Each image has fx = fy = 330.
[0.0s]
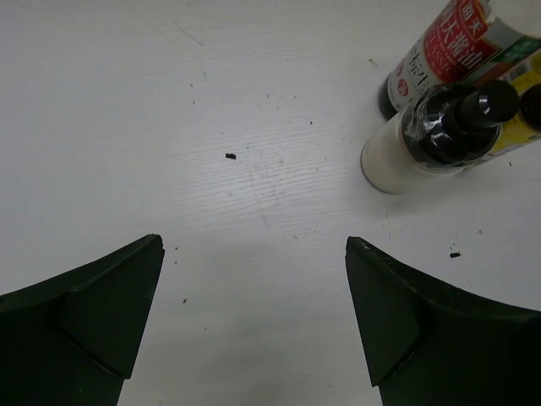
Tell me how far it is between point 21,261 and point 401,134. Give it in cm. 34.4
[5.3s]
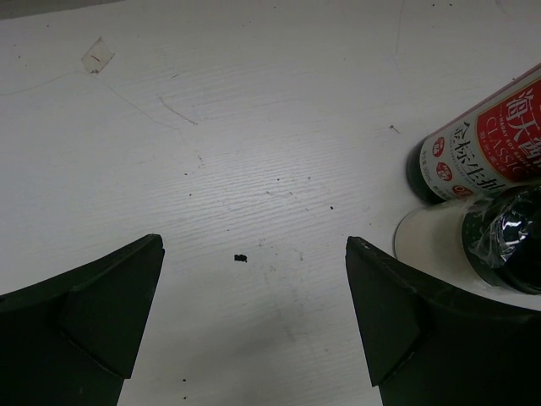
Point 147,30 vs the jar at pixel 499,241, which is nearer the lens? jar at pixel 499,241
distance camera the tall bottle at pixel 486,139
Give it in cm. 19.0
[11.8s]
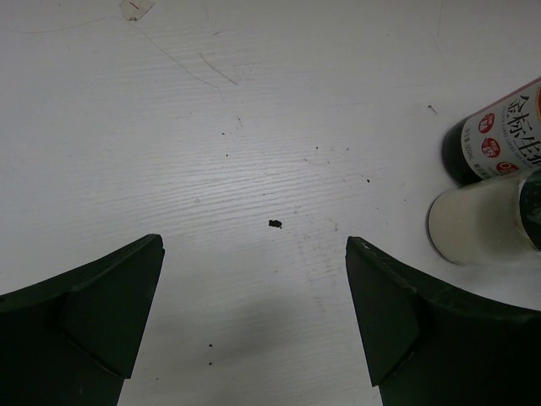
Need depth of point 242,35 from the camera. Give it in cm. 27.9
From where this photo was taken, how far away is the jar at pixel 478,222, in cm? 21.9
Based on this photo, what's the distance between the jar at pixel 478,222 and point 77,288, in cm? 23.3
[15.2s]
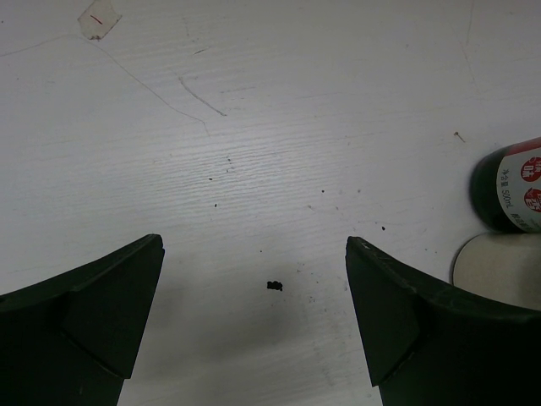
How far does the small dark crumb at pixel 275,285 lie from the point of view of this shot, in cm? 22.0
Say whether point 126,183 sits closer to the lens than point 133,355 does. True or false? False.
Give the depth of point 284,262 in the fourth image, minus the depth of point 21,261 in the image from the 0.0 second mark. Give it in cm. -8.0
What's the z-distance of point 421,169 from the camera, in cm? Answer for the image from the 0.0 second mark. 24.0
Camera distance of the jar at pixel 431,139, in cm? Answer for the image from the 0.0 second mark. 21.4
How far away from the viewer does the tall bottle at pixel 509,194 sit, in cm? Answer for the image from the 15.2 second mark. 20.6
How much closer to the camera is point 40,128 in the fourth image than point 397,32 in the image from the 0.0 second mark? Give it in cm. 13.2
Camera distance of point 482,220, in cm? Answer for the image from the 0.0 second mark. 32.1
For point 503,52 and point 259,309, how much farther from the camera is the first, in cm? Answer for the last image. 3.8
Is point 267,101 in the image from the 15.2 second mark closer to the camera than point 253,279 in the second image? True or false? True.
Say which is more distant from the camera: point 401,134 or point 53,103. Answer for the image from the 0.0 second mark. point 53,103
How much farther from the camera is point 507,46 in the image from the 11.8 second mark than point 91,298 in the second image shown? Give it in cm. 22.2
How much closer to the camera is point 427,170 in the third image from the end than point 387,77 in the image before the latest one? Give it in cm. 3.9
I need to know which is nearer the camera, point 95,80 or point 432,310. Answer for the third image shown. point 432,310
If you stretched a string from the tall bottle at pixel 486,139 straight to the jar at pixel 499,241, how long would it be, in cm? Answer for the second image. 6.1
